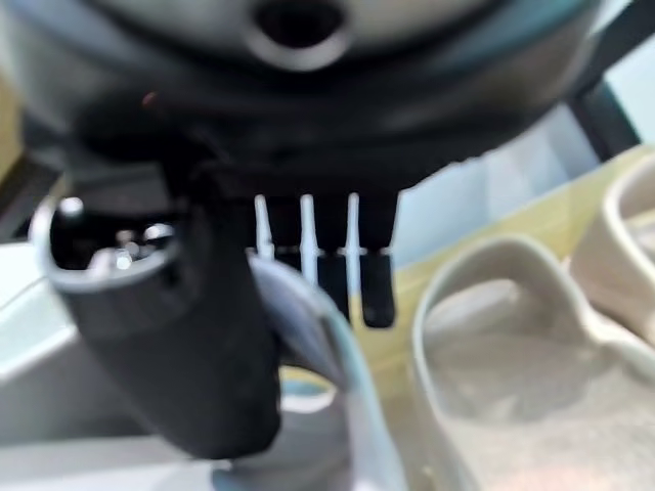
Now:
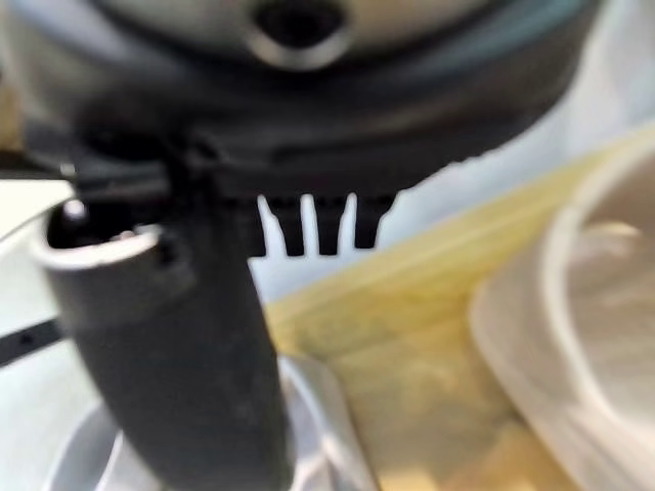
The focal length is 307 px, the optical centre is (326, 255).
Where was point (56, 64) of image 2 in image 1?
on the gripper
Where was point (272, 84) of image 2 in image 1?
on the gripper
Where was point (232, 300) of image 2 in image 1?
on the gripper
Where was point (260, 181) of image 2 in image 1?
on the gripper
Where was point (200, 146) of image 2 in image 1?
on the gripper
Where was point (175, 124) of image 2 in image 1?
on the gripper
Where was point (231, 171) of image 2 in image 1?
on the gripper
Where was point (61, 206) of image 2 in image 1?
on the gripper
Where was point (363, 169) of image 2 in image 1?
on the gripper
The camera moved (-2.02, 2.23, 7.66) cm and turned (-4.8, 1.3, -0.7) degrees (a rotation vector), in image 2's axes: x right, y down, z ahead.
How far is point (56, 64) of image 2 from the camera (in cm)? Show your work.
In image 1: it moves with the camera, so can't triangulate
Estimated depth ≈ 4.3 cm
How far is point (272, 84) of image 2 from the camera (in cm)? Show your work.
In image 1: it moves with the camera, so can't triangulate
Estimated depth ≈ 4.6 cm
